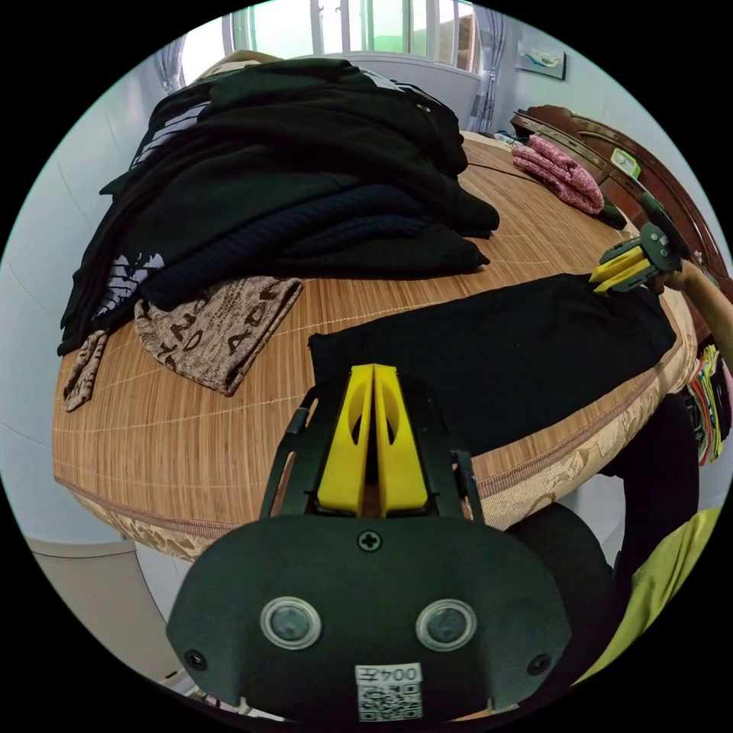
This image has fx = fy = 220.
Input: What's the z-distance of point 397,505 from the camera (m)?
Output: Approx. 0.060 m
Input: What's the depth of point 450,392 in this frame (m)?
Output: Approx. 0.184 m
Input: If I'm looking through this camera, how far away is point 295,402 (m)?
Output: Approx. 0.188 m
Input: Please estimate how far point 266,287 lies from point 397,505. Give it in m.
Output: Approx. 0.258 m
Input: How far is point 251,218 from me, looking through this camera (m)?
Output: Approx. 0.187 m
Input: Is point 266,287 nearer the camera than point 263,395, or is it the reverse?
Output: Point 263,395
